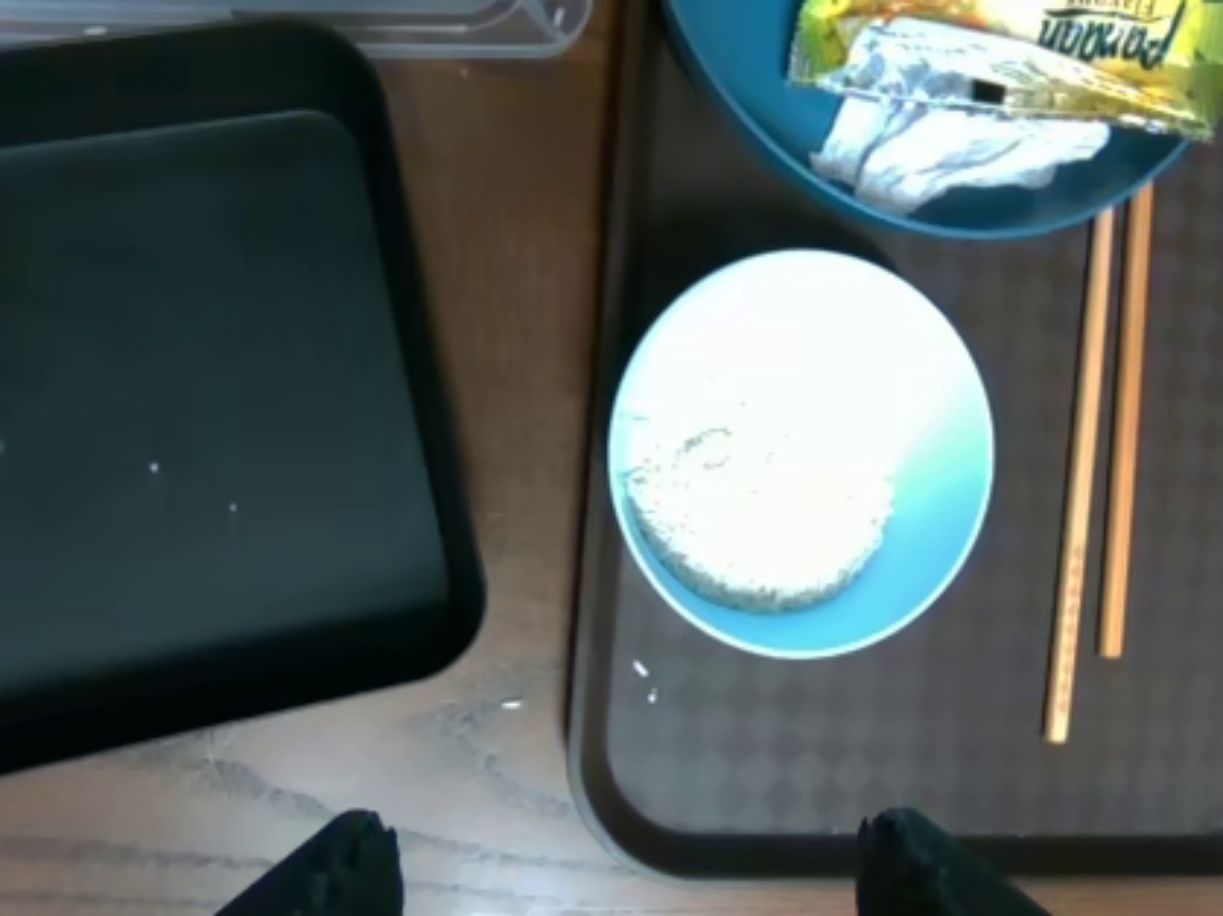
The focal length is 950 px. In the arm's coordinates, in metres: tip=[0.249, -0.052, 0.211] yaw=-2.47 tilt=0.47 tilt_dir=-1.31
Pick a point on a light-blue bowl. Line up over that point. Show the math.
Light-blue bowl: pixel (804, 439)
Going straight down, the gripper lands at: (486, 624)
Offset right in the picture ≈ 0.104 m
Offset up in the picture ≈ 0.057 m
Picture right, in the arm's axes = (cos(yaw), sin(yaw)) = (cos(-2.47), sin(-2.47)) = (-0.783, -0.622)
Picture up, in the arm's axes = (-sin(yaw), cos(yaw)) = (0.622, -0.783)
Move = offset right · picture right + offset up · picture up = 0.104 · (-0.783, -0.622) + 0.057 · (0.622, -0.783) = (-0.046, -0.109) m
Goal = tip + move = (0.249, -0.052) + (-0.046, -0.109) = (0.203, -0.161) m
Length of the move = √((-0.046)² + (-0.109)²) = 0.118 m
Lined up before the move (within 0.02 m)? 0.118 ≥ 0.02, so no
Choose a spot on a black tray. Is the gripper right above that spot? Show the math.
Black tray: pixel (27, 409)
Going straight down, the gripper lands at: (486, 624)
Offset right in the picture ≈ -0.134 m
Offset up in the picture ≈ 0.062 m
Picture right, in the arm's axes = (cos(yaw), sin(yaw)) = (cos(-2.47), sin(-2.47)) = (-0.783, -0.622)
Picture up, in the arm's axes = (-sin(yaw), cos(yaw)) = (0.622, -0.783)
Move = offset right · picture right + offset up · picture up = -0.134 · (-0.783, -0.622) + 0.062 · (0.622, -0.783) = (0.143, 0.035) m
Goal = tip + move = (0.249, -0.052) + (0.143, 0.035) = (0.392, -0.017) m
Length of the move = √(0.143² + 0.035²) = 0.147 m
Lined up (within 0.02 m)? 0.147 ≥ 0.02, so no
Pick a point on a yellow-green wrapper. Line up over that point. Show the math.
Yellow-green wrapper: pixel (1023, 45)
Going straight down, the gripper lands at: (486, 624)
Offset right in the picture ≈ 0.158 m
Offset up in the picture ≈ 0.176 m
Picture right, in the arm's axes = (cos(yaw), sin(yaw)) = (cos(-2.47), sin(-2.47)) = (-0.783, -0.622)
Picture up, in the arm's axes = (-sin(yaw), cos(yaw)) = (0.622, -0.783)
Move = offset right · picture right + offset up · picture up = 0.158 · (-0.783, -0.622) + 0.176 · (0.622, -0.783) = (-0.014, -0.236) m
Goal = tip + move = (0.249, -0.052) + (-0.014, -0.236) = (0.235, -0.288) m
Length of the move = √((-0.014)² + (-0.236)²) = 0.236 m
Lined up before the move (within 0.02 m)? 0.236 ≥ 0.02, so no
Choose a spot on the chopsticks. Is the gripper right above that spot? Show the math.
Chopsticks: pixel (1090, 439)
Going straight down, the gripper lands at: (486, 624)
Offset right in the picture ≈ 0.219 m
Offset up in the picture ≈ 0.061 m
Picture right, in the arm's axes = (cos(yaw), sin(yaw)) = (cos(-2.47), sin(-2.47)) = (-0.783, -0.622)
Picture up, in the arm's axes = (-sin(yaw), cos(yaw)) = (0.622, -0.783)
Move = offset right · picture right + offset up · picture up = 0.219 · (-0.783, -0.622) + 0.061 · (0.622, -0.783) = (-0.134, -0.184) m
Goal = tip + move = (0.249, -0.052) + (-0.134, -0.184) = (0.115, -0.236) m
Length of the move = √((-0.134)² + (-0.184)²) = 0.228 m
Lined up (within 0.02 m)? 0.228 ≥ 0.02, so no
